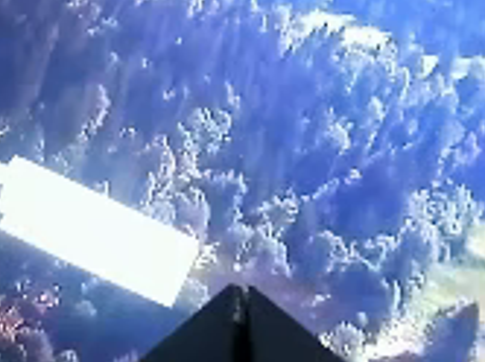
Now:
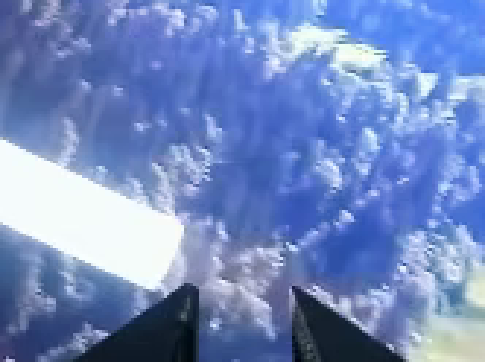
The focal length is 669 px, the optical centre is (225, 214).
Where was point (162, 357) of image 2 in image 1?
on the gripper
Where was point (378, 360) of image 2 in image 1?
on the gripper
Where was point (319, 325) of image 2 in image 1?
on the gripper
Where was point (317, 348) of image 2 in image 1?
on the gripper
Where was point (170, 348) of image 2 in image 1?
on the gripper
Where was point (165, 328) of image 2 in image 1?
on the gripper
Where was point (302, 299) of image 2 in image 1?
on the gripper
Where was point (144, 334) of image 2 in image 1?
on the gripper
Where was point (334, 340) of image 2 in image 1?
on the gripper
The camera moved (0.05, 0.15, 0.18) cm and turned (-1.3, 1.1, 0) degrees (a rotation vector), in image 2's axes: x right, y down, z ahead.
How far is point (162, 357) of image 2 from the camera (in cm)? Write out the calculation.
Match in image 1: it moves with the camera, so can't triangulate
Depth ≈ 12.6 cm
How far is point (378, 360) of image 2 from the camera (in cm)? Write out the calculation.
Match in image 1: it moves with the camera, so can't triangulate
Depth ≈ 12.0 cm
